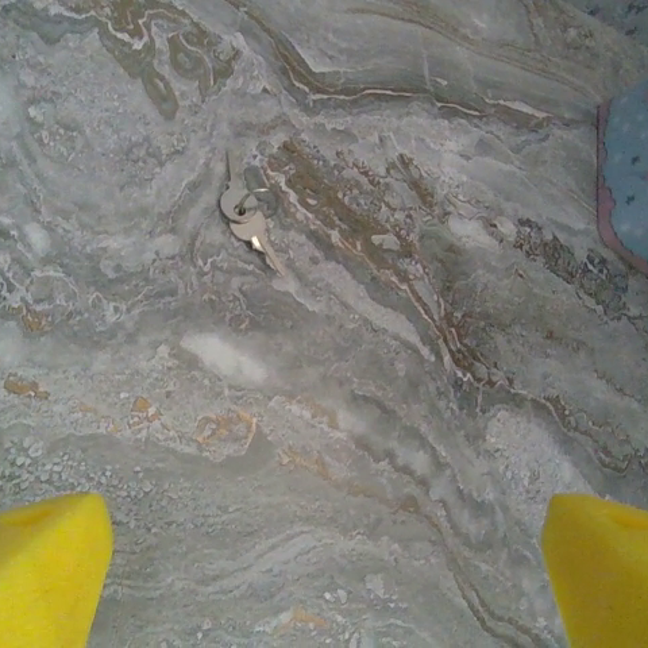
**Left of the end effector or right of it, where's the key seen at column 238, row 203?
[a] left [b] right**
a

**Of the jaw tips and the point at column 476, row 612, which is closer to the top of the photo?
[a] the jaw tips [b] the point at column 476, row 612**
a

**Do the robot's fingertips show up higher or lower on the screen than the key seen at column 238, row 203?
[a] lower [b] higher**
a

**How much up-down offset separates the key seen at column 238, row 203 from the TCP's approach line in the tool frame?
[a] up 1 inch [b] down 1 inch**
a

